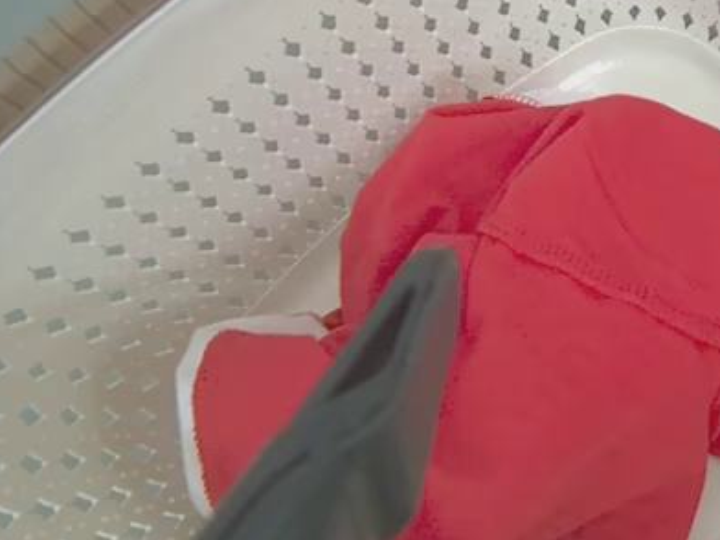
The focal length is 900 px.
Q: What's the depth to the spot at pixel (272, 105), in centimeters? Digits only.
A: 30.7
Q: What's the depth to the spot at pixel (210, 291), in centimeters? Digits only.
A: 35.4
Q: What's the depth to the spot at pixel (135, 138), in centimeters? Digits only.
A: 28.3
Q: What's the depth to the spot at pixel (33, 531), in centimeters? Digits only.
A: 28.2
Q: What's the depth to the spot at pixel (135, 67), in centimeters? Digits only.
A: 26.4
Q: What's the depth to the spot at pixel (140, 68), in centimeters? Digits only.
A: 26.6
